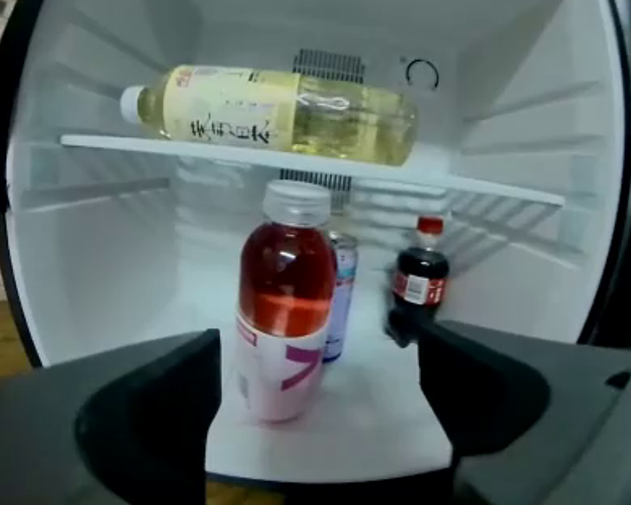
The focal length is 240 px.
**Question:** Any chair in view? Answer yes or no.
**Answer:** no

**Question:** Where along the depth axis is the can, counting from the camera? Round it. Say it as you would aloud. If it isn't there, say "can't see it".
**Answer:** ten inches

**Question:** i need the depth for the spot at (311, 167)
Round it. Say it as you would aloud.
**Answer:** five inches

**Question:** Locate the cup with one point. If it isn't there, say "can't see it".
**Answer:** can't see it

